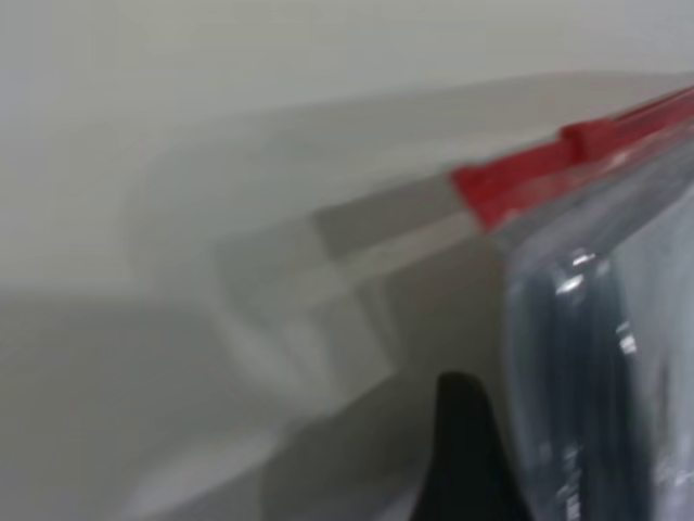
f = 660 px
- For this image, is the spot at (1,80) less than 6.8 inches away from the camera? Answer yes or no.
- Yes.
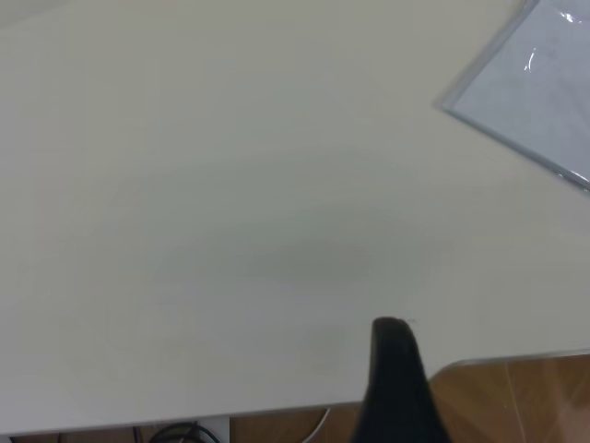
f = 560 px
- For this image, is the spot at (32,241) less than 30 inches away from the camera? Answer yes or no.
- Yes.
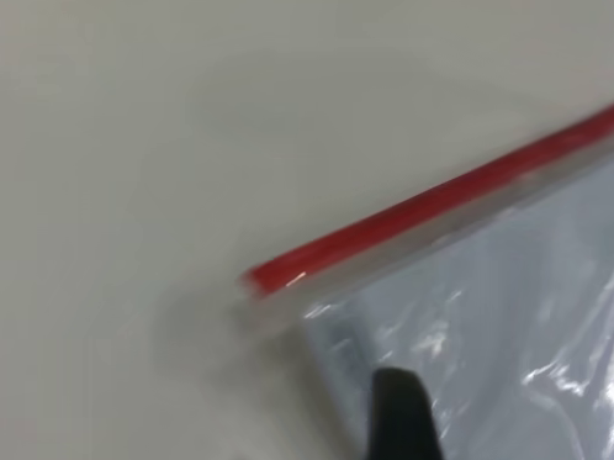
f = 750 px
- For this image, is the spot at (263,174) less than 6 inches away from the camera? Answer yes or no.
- No.
